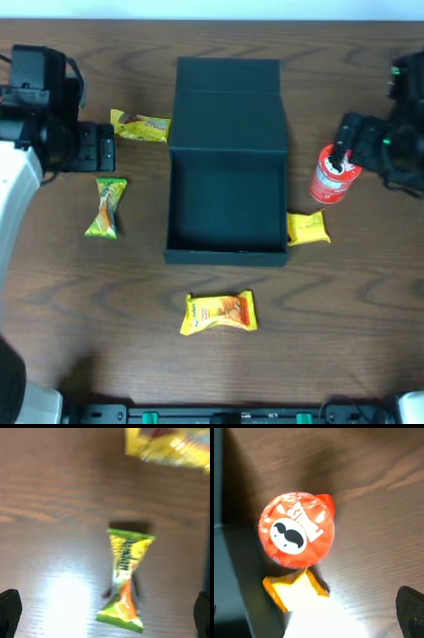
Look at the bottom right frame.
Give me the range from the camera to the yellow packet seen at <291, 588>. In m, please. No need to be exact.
0.26

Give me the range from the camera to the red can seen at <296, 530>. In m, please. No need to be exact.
0.18

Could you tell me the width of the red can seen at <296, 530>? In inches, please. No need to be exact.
3

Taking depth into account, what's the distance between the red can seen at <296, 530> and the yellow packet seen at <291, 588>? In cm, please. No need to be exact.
12

